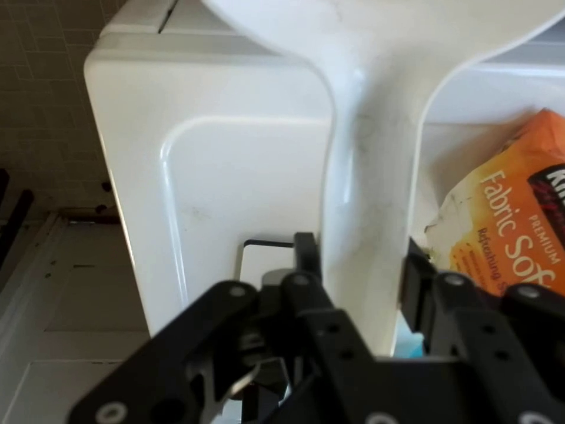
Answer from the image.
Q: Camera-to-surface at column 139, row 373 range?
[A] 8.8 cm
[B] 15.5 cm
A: A
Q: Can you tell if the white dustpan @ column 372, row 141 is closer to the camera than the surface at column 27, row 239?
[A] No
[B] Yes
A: B
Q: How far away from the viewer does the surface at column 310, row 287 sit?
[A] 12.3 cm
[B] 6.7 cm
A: A
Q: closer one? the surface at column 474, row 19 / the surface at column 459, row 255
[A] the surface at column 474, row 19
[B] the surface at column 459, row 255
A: A
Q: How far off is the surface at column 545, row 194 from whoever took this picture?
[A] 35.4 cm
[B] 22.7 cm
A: B
